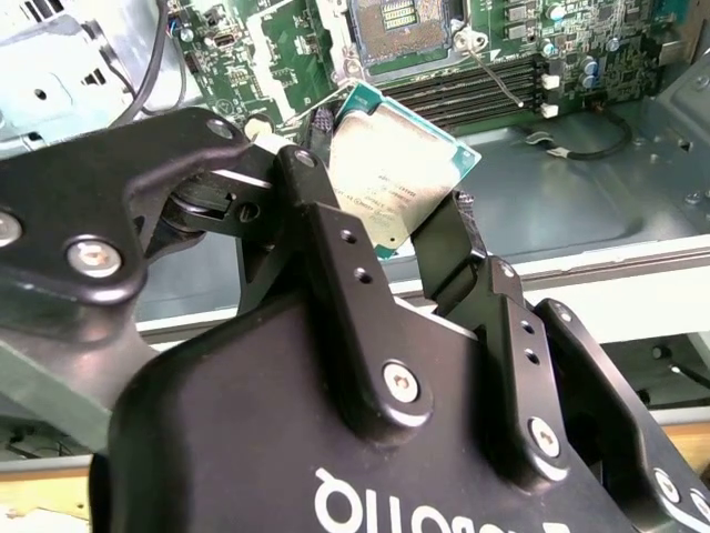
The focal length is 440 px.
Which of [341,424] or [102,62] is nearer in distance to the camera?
[341,424]

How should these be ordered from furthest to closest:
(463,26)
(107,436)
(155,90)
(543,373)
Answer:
1. (155,90)
2. (463,26)
3. (543,373)
4. (107,436)

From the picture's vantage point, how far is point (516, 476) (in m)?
0.07

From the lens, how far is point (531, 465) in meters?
0.07

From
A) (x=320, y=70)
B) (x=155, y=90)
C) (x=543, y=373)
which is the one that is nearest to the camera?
(x=543, y=373)

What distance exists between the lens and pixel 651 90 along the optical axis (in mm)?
292

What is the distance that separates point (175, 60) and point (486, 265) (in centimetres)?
27.7

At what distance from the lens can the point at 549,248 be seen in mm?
227

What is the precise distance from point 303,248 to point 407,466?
0.05 metres

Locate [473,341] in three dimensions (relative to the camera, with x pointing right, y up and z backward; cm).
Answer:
(2.7, -1.7, -9.9)

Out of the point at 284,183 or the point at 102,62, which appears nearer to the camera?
the point at 284,183

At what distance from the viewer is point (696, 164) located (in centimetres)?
22.1

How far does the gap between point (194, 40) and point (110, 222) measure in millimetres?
262

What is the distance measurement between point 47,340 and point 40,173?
0.089 ft

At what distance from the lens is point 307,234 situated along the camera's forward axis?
0.300 feet

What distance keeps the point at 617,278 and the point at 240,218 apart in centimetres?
18.5

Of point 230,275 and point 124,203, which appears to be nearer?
point 124,203

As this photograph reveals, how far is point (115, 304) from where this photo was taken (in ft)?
0.20

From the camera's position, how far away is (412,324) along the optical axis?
92 millimetres

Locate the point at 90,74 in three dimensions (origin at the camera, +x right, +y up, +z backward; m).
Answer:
(-0.132, 0.096, -0.219)

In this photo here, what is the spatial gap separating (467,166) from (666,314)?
157 mm

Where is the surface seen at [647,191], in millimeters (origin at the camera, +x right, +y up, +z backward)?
(161, 40, -238)

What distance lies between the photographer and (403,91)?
0.30 metres
